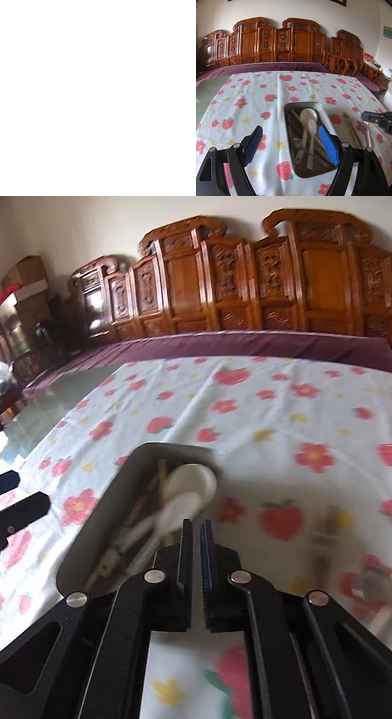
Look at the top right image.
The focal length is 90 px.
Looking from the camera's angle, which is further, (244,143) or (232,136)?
(232,136)

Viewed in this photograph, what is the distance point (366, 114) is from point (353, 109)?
0.855 feet

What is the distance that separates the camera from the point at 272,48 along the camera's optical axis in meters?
1.067

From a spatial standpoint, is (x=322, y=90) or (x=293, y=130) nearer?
(x=293, y=130)

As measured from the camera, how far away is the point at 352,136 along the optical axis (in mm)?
252

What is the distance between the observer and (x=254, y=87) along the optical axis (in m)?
0.432

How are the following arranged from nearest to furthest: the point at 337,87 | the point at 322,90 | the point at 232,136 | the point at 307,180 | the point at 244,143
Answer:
the point at 244,143, the point at 307,180, the point at 232,136, the point at 322,90, the point at 337,87

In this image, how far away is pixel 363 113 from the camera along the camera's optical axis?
0.148 metres

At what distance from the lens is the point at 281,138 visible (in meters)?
0.241

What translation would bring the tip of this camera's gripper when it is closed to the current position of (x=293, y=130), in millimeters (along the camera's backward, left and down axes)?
(-135, -4, 55)

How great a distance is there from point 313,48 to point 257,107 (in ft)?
3.774

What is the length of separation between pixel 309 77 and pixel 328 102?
0.233 metres

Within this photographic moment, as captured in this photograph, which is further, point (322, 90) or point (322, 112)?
point (322, 90)

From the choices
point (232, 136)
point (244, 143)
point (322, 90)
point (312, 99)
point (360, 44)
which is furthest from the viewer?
point (360, 44)

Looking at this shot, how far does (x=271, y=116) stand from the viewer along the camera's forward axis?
11.78 inches

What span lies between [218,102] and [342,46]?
63.39 inches

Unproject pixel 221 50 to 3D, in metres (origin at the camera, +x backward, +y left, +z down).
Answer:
(-0.925, 1.059, -0.726)

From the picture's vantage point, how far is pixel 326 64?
1.123 metres

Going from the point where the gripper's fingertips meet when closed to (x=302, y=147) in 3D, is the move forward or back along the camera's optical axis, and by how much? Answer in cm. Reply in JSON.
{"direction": "forward", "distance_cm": 7.5}

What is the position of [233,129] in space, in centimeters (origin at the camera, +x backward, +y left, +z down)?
(-23.7, 19.3, 9.9)

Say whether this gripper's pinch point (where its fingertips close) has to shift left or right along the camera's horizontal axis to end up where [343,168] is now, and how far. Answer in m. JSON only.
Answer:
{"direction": "right", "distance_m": 0.041}

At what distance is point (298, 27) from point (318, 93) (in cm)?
108.6

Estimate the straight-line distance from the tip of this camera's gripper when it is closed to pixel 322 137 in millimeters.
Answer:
47

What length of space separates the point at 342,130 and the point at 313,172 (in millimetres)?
171

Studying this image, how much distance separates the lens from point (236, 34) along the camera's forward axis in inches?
34.72

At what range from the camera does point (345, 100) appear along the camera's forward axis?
411mm

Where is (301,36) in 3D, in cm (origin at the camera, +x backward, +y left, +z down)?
(-104.8, -11.0, -82.9)
